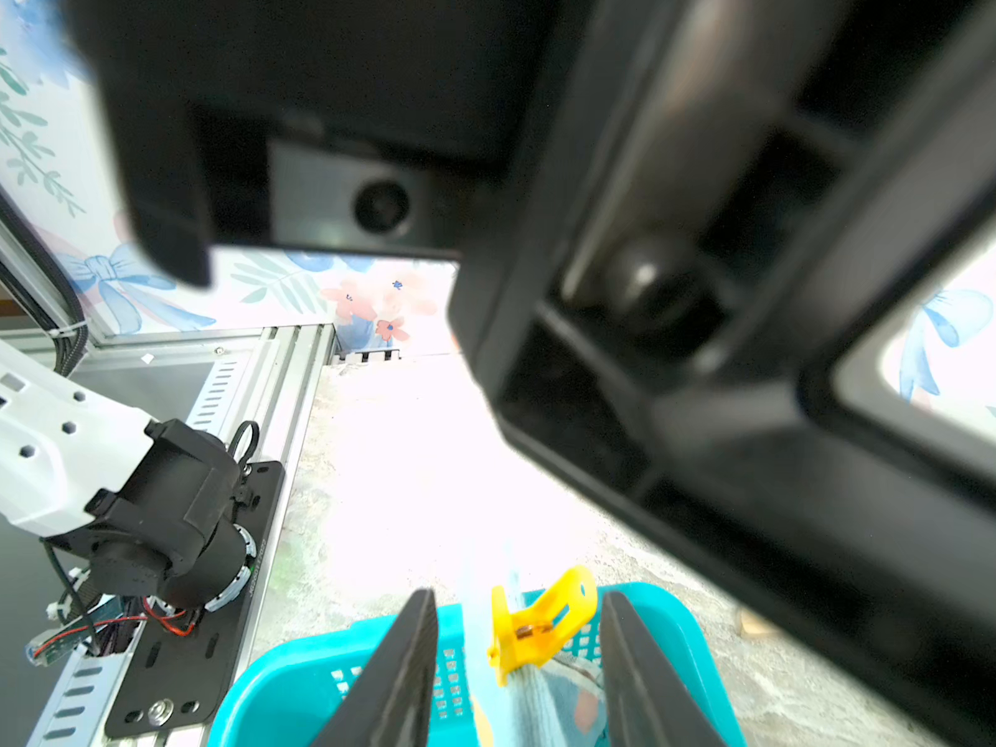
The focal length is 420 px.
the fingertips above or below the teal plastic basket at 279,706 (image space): above
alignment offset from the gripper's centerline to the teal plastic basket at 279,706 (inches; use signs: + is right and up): -5.5, -6.7
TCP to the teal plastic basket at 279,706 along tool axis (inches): 2.6
